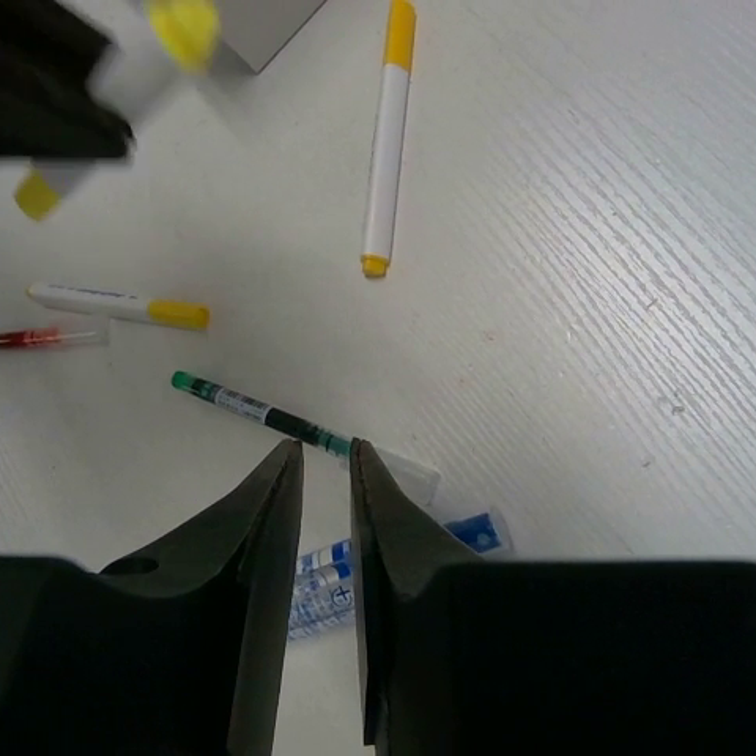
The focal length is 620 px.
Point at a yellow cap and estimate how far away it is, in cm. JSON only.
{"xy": [185, 24], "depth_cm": 11.8}
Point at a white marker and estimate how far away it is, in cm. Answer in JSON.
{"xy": [388, 142], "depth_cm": 27.4}
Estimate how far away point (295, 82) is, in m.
0.299
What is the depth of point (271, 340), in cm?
29.4
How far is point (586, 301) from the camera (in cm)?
24.0
